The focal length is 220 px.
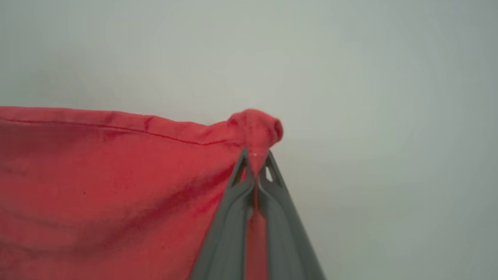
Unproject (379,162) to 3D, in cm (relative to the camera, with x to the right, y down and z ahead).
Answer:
(16.4, 2.9, 26.6)

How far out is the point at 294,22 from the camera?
273 millimetres

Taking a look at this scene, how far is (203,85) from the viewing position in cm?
28.6

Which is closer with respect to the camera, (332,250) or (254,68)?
(254,68)

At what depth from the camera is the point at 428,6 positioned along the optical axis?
0.244 metres

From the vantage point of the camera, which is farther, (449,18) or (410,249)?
(410,249)

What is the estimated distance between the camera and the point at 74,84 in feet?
1.105

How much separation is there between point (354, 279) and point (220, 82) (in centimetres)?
38.0

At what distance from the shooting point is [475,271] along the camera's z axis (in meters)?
0.286

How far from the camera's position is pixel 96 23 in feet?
0.958

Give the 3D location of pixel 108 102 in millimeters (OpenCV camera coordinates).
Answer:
(-217, -59, 333)

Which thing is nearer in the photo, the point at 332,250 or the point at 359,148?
the point at 359,148

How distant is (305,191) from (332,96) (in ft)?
0.451

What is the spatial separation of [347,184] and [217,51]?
0.798 feet

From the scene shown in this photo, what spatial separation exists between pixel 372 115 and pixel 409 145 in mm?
59

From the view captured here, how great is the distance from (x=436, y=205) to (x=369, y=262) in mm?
133

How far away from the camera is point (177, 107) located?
1.008 ft

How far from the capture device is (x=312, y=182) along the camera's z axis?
0.299 meters

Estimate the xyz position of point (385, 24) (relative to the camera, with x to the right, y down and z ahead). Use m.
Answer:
(0.162, -0.137, 0.247)

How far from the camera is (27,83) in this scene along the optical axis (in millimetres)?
361

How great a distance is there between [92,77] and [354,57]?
1.210ft
